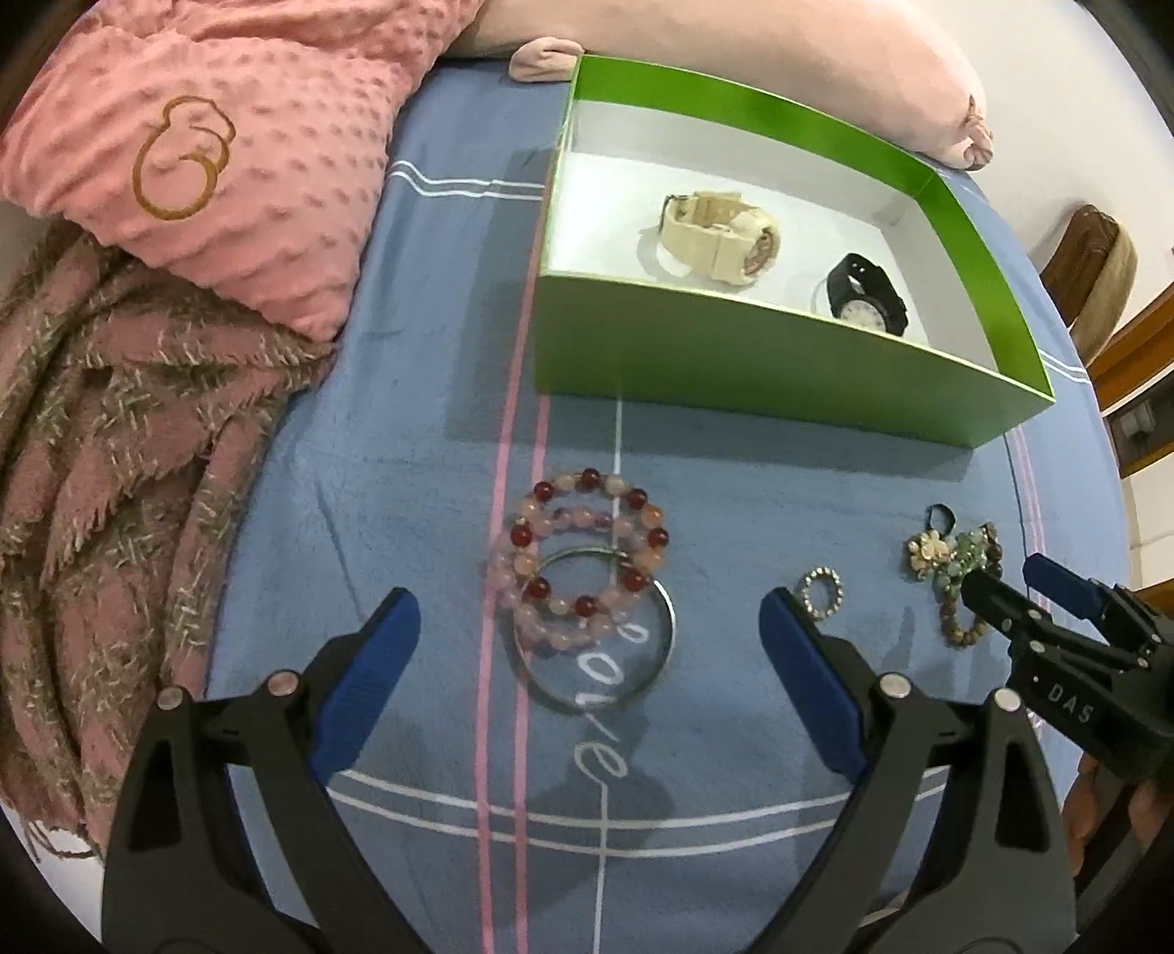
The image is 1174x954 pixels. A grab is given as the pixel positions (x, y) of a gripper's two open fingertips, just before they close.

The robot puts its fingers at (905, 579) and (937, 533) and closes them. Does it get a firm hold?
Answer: Yes

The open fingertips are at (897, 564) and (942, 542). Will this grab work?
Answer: Yes

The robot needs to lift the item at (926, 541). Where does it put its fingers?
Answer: [[913, 512], [927, 591]]

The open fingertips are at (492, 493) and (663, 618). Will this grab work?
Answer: Yes

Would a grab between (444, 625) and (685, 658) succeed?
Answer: No

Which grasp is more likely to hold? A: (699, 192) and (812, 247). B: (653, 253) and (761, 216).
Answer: B

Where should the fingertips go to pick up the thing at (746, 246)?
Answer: [[643, 205], [789, 272]]

